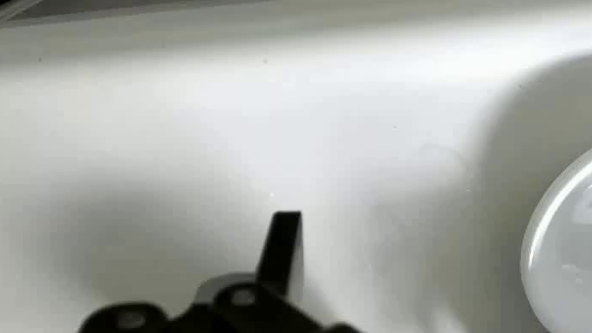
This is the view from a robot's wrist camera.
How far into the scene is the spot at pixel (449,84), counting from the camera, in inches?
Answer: Looks like 12.3 in.
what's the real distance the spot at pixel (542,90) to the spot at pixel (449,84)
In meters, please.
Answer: ~0.051 m
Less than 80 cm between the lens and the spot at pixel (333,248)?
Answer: Yes.
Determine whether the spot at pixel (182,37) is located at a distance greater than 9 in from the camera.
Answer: Yes.
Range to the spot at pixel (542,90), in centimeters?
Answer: Roughly 31.6 cm.
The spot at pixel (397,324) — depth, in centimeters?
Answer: Estimated at 37.6 cm.
